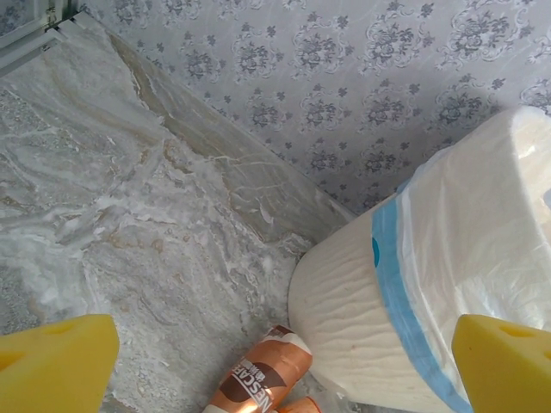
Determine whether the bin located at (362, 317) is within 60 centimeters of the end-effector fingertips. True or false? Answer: True.
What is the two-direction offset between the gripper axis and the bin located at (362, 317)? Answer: 7.3 centimeters right / 15.7 centimeters down.
